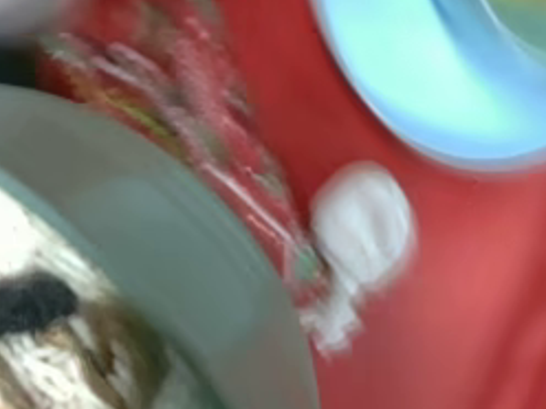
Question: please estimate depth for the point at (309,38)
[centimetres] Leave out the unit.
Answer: 27.5

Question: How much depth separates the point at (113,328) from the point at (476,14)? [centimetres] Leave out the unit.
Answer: 13.9

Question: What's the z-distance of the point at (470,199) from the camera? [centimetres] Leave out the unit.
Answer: 32.2

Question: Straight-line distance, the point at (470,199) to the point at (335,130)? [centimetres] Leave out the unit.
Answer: 7.8

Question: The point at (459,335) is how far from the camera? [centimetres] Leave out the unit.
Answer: 33.7

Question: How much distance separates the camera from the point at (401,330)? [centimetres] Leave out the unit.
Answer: 32.2

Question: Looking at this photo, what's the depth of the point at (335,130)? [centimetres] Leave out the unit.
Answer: 28.7

